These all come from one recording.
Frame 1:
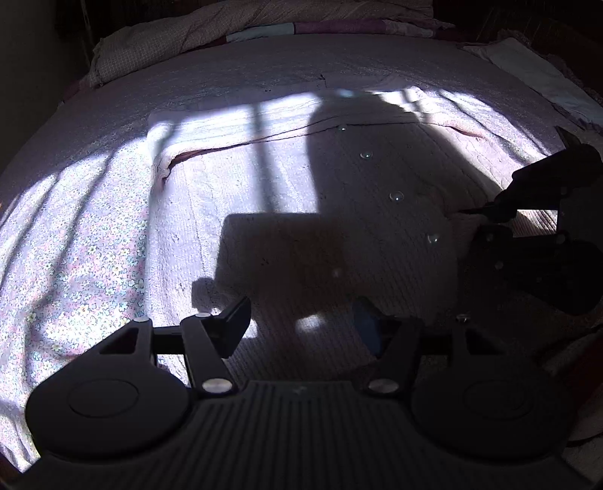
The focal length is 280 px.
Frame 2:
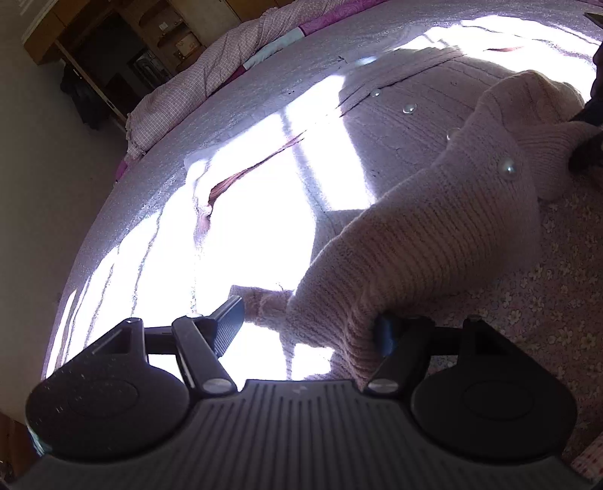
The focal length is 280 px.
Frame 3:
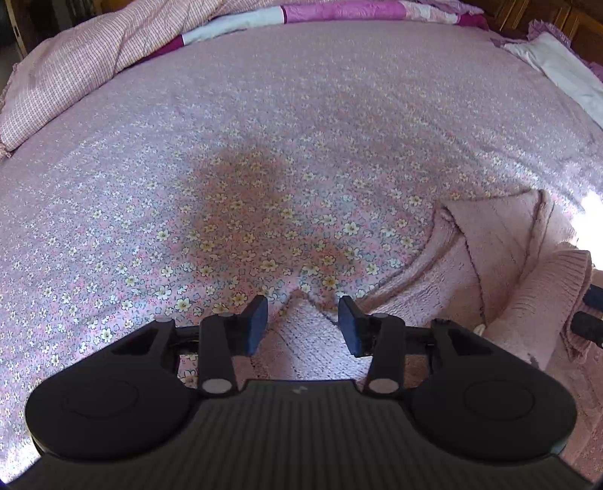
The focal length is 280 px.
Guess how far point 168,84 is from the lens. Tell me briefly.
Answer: Point 168,84 lies at roughly 39.0 cm from the camera.
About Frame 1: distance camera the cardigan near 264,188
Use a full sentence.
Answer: The distance between the lens and the cardigan near 264,188 is 26.0 cm.
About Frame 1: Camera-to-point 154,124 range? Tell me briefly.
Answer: The z-distance from the camera to point 154,124 is 33.7 cm.
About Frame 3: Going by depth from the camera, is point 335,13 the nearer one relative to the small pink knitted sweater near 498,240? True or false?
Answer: false
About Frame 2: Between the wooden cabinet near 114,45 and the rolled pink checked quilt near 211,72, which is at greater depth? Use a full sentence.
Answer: Comparing the wooden cabinet near 114,45 with the rolled pink checked quilt near 211,72, the object at greater depth is the wooden cabinet.
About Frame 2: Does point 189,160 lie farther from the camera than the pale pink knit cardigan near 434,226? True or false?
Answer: true
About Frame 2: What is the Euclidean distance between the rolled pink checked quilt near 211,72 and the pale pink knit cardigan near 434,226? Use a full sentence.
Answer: The pale pink knit cardigan near 434,226 lies at a distance from the rolled pink checked quilt near 211,72 of about 110.2 cm.
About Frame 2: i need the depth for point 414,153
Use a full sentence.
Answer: Relative to the camera, point 414,153 sits at a depth of 18.3 cm.
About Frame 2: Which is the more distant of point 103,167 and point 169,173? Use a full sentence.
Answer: Given point 103,167 and point 169,173, the farther one from the lens is point 103,167.
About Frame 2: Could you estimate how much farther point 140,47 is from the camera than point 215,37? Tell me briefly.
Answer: The extra depth of point 140,47 over point 215,37 is 40.8 cm.
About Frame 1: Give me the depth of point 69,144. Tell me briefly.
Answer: In camera coordinates, point 69,144 has a depth of 39.3 cm.
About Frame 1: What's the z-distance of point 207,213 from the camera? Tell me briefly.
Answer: The distance from the camera to point 207,213 is 24.1 cm.
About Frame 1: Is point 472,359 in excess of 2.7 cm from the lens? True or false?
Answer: true
